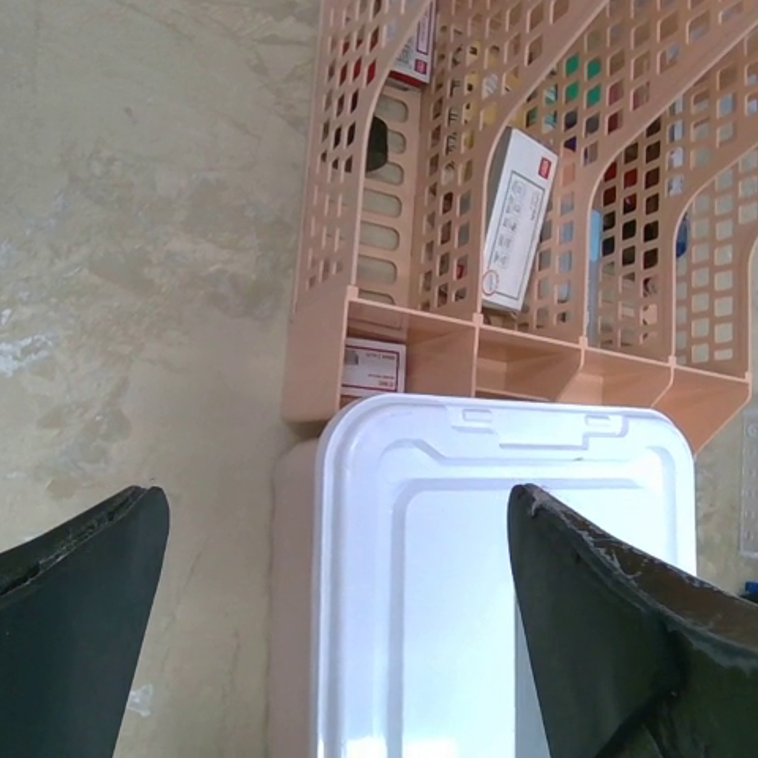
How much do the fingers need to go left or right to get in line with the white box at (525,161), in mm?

110 mm to the right or so.

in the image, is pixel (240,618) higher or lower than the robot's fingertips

Pixel (240,618) is lower in the image.

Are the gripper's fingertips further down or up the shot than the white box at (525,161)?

The gripper's fingertips are further down in the shot.

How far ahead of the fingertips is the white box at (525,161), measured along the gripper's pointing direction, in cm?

About 32.6 cm.

